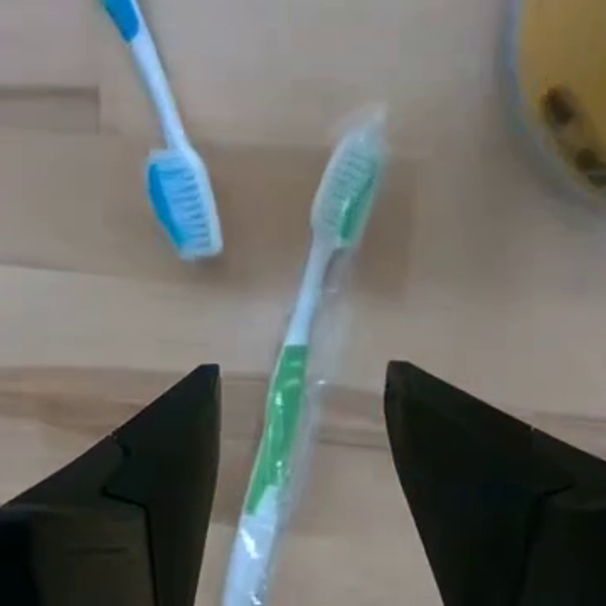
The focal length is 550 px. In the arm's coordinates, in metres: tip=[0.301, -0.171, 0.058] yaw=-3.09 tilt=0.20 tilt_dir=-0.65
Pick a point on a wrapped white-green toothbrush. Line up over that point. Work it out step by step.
Wrapped white-green toothbrush: pixel (290, 389)
Spot straight below the gripper: (328, 310)
Offset right in the picture ≈ -0.011 m
Offset up in the picture ≈ -0.026 m
Picture right, in the arm's axes = (cos(yaw), sin(yaw)) = (cos(-3.09), sin(-3.09)) = (-0.999, -0.052)
Picture up, in the arm's axes = (-sin(yaw), cos(yaw)) = (0.052, -0.999)
Move = offset right · picture right + offset up · picture up = -0.011 · (-0.999, -0.052) + (-0.026) · (0.052, -0.999) = (0.010, 0.027) m
New position = tip + move = (0.301, -0.171) + (0.010, 0.027) = (0.311, -0.144) m
Length of the move = √(0.010² + 0.027²) = 0.029 m
Lined up before moving (within 0.02 m)? 0.029 ≥ 0.02, so no
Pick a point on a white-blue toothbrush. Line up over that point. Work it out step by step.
White-blue toothbrush: pixel (167, 160)
Spot straight below the gripper: (328, 310)
Offset right in the picture ≈ -0.046 m
Offset up in the picture ≈ 0.046 m
Picture right, in the arm's axes = (cos(yaw), sin(yaw)) = (cos(-3.09), sin(-3.09)) = (-0.999, -0.052)
Picture up, in the arm's axes = (-sin(yaw), cos(yaw)) = (0.052, -0.999)
Move = offset right · picture right + offset up · picture up = -0.046 · (-0.999, -0.052) + 0.046 · (0.052, -0.999) = (0.048, -0.044) m
New position = tip + move = (0.301, -0.171) + (0.048, -0.044) = (0.349, -0.215) m
Length of the move = √(0.048² + (-0.044)²) = 0.065 m
Lined up before moving (within 0.02 m)? 0.065 ≥ 0.02, so no
